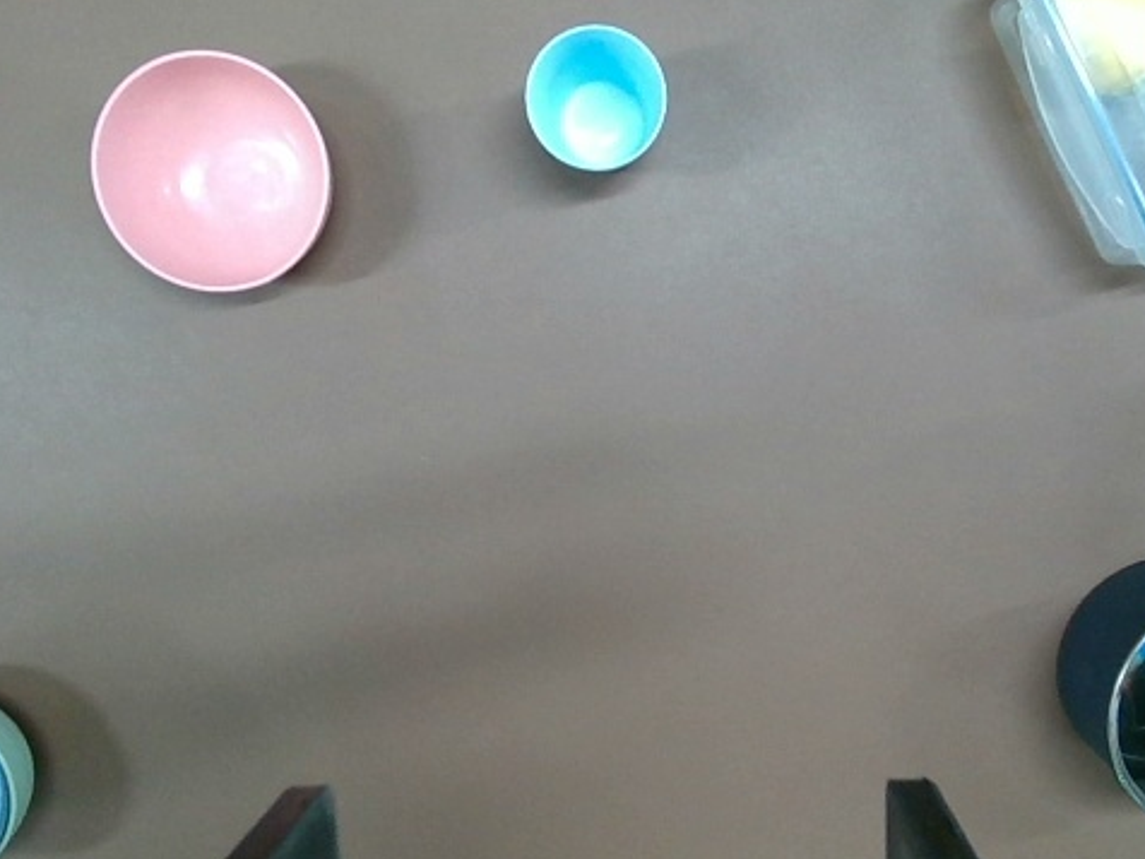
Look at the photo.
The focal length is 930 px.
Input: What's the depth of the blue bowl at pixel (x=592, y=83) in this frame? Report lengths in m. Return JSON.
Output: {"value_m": 0.557}
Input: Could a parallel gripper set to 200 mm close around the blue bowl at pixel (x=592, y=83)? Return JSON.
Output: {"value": true}
